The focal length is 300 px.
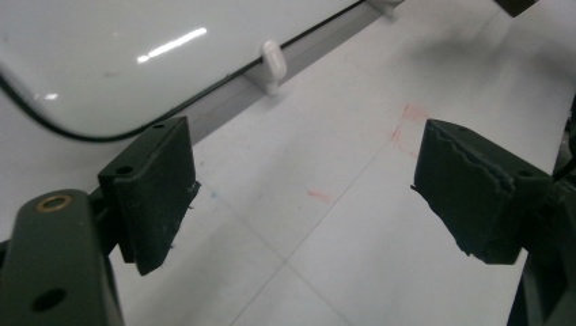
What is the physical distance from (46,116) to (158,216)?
0.071 m

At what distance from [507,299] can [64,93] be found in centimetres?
23.4

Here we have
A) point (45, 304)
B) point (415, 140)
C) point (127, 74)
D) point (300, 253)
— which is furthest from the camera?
point (415, 140)

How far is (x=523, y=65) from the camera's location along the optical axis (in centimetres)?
29.6

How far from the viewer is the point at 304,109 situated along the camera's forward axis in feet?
0.649

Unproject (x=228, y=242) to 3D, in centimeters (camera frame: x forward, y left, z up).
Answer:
(14.2, 2.8, -3.9)

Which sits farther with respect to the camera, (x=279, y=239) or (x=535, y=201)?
(x=279, y=239)

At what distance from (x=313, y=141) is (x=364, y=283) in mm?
86

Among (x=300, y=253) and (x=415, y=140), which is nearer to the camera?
(x=300, y=253)

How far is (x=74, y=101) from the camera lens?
11.3cm

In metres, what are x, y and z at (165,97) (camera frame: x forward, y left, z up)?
(0.138, 0.057, 0.031)

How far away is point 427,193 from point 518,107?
0.235m

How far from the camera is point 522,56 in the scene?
307 mm

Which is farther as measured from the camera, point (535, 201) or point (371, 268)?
point (371, 268)

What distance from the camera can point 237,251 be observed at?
0.462ft

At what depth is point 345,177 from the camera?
177mm

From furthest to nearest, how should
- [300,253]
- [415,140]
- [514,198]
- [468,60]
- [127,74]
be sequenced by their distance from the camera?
[468,60] → [415,140] → [300,253] → [127,74] → [514,198]

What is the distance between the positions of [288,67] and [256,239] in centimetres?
12.9

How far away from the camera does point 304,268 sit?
0.472ft

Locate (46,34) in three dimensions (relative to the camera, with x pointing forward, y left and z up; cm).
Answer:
(10.5, 8.6, 4.6)

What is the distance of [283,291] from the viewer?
136 mm

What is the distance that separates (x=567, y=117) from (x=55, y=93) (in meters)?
0.379

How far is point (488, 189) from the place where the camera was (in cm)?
7.2
